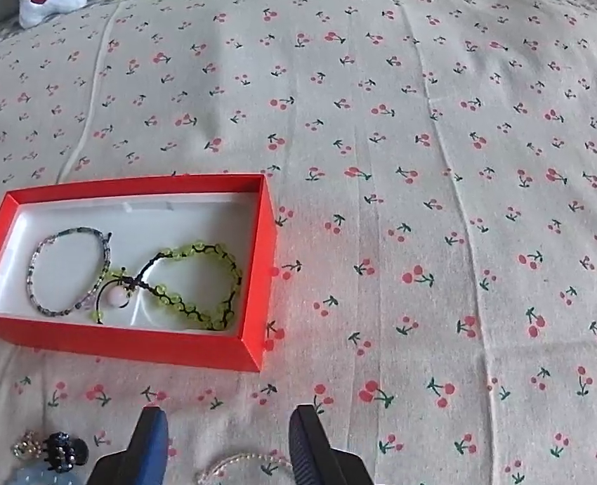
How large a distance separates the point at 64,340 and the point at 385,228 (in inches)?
7.97

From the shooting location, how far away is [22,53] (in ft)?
1.263

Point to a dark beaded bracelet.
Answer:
(69, 271)

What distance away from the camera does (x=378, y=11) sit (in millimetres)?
372

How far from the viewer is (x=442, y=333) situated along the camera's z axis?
0.229 meters

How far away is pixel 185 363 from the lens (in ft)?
0.740

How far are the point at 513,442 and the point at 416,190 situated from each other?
16.9 centimetres

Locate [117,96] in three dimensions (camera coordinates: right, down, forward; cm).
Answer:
(-15.9, -13.9, 35.8)

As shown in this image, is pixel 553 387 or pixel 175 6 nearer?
pixel 553 387

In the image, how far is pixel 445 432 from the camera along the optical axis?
196 millimetres

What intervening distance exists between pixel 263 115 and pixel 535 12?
317mm

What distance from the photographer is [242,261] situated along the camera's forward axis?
0.220 meters

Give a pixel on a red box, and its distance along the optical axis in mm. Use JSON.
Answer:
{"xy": [115, 338], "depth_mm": 201}

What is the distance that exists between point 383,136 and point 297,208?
98mm

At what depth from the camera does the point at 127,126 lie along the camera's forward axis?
34.1 cm

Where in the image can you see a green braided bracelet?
(202,280)

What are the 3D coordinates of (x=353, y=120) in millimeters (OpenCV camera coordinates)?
(45, -95, 328)

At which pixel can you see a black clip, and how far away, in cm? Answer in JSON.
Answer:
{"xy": [62, 450], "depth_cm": 19.0}

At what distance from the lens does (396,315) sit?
239 millimetres

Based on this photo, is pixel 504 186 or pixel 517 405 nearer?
pixel 517 405

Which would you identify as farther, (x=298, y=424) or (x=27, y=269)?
(x=27, y=269)
